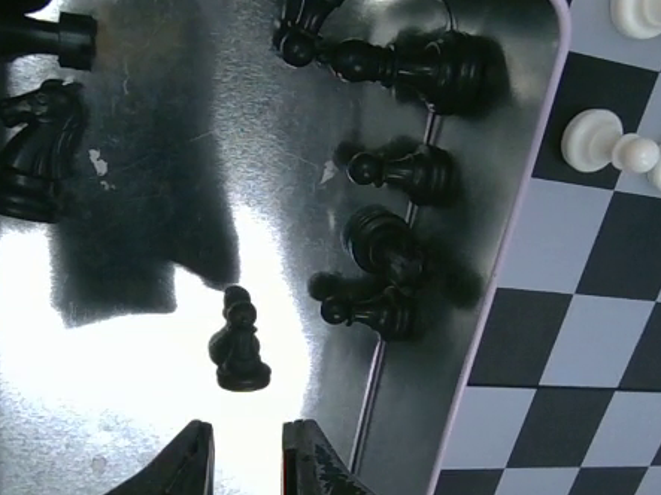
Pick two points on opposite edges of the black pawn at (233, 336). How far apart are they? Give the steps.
True size ≈ 2.8 cm
Edges: (223, 295), (247, 391)
Size in the image = √((247 − 223)² + (391 − 295)²) = 99 px
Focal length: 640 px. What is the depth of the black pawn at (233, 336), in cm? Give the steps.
Distance from the camera = focal length × true size / size in the image = 640 × 2.8 / 99 = 18.1 cm
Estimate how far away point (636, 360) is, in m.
0.21
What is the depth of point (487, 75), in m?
0.14
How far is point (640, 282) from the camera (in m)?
0.20
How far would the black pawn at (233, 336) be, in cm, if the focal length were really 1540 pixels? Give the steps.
Distance from the camera = focal length × true size / size in the image = 1540 × 2.8 / 99 = 43.6 cm
